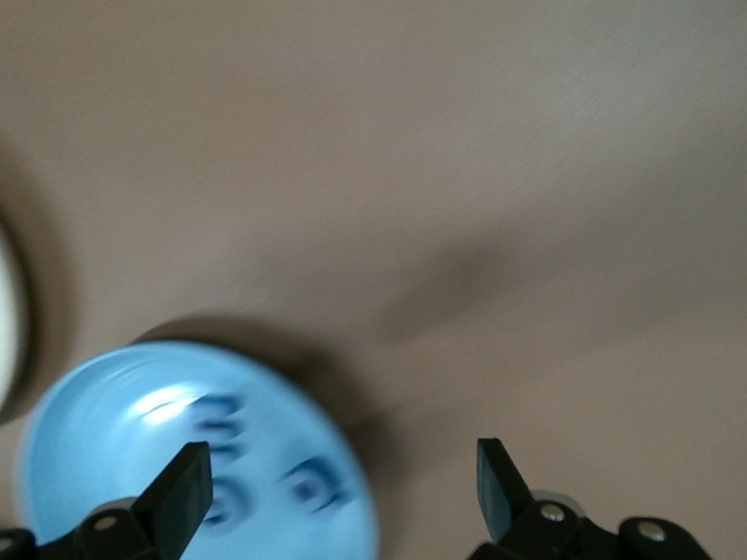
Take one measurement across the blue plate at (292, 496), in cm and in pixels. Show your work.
Actual size ≈ 18.5 cm
Opposite edges: (23, 450), (350, 450)
Apparent size = 350 − 23 = 327 px
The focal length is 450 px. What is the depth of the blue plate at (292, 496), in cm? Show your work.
Distance from the camera = focal length × actual size ÷ apparent size = 450 × 18.5 ÷ 327 = 25.5 cm
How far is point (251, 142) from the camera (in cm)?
22.5
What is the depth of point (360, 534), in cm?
24.4
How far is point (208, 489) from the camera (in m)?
0.14
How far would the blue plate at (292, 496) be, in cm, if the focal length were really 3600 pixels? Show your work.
Distance from the camera = focal length × actual size ÷ apparent size = 3600 × 18.5 ÷ 327 = 203.7 cm
